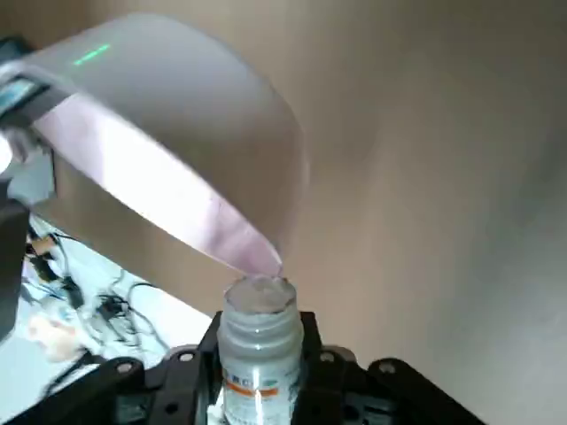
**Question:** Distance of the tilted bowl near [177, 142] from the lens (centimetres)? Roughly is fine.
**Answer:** That's 11 cm.

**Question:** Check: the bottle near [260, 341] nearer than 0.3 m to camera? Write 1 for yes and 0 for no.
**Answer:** 1

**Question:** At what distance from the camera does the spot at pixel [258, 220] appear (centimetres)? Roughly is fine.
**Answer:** About 13 cm.

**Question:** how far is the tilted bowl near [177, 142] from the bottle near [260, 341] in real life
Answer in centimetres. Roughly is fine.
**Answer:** Just about 7 cm.

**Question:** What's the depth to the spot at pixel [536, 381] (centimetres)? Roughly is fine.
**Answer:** Looks like 36 cm.

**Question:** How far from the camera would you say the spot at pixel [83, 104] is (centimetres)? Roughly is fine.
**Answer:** I'd say 20 cm.

